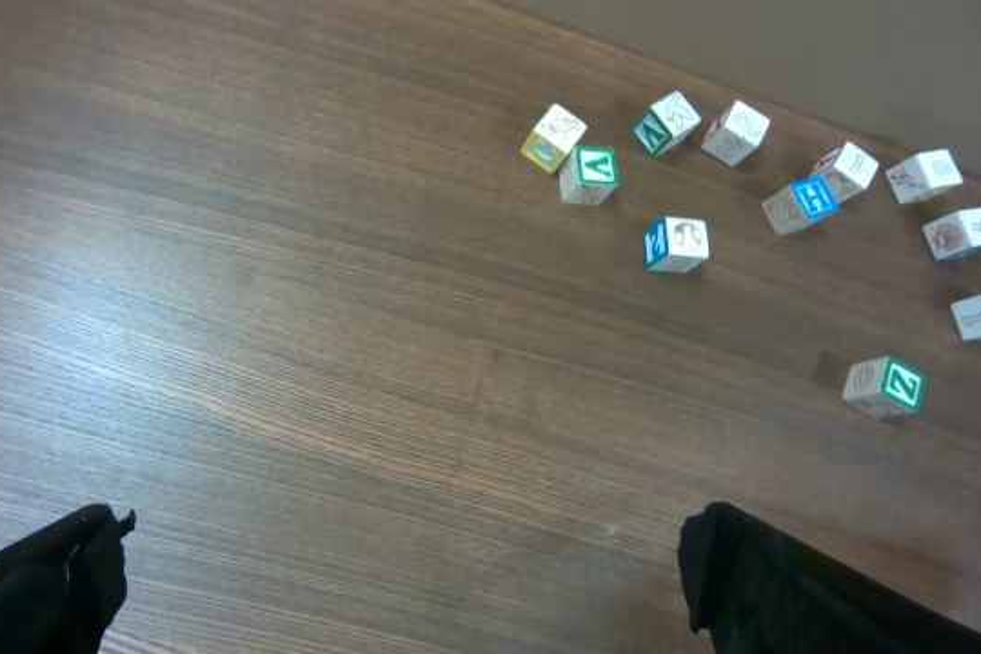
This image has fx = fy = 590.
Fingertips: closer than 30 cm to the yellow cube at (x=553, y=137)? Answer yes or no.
No.

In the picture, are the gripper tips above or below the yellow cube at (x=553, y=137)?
Below.

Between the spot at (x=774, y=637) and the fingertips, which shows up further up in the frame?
The fingertips.

